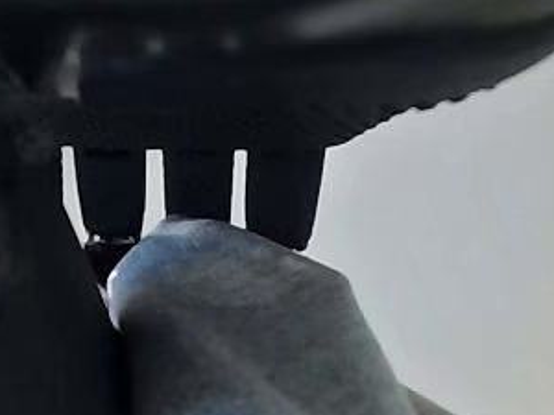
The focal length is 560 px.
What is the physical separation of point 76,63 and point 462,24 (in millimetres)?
38

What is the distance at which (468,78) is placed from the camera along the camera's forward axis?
2.75 inches

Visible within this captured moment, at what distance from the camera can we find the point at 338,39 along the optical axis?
0.195ft

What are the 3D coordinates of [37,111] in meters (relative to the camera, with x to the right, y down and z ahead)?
(-0.024, -0.010, 0.055)

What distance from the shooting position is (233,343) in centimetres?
7.4

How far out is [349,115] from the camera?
0.241 feet

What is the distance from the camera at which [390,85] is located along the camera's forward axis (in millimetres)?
68

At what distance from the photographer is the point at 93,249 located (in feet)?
0.371

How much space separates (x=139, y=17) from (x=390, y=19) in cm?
2.4

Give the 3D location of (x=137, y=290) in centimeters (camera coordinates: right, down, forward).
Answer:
(-2.0, 1.2, 7.8)

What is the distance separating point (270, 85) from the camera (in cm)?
6.2

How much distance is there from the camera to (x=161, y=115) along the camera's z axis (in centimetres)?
6.4

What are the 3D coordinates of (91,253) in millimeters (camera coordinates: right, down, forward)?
(-38, 9, 110)

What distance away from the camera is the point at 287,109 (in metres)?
0.070
